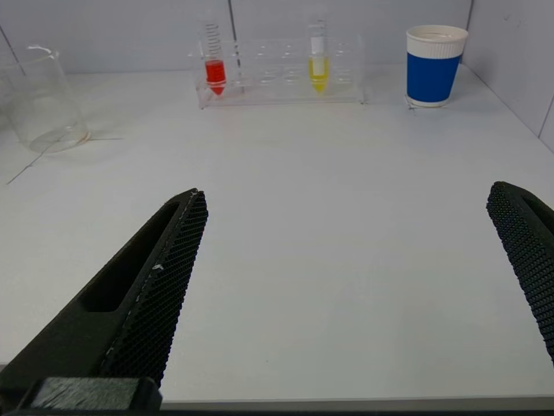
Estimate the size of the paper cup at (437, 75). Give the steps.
Real span: about 11.0 cm
Opposite edges: (437, 25), (437, 106)
Apparent span = 106 - 25 = 81 px
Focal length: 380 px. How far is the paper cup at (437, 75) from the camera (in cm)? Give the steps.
Depth = focal length * real span / apparent span = 380 * 11.0 / 81 = 51.6 cm
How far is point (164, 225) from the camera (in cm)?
10.5
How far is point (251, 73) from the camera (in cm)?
62.1
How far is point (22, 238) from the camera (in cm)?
33.1
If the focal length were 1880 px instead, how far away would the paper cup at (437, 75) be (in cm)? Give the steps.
Depth = focal length * real span / apparent span = 1880 * 11.0 / 81 = 255.3 cm
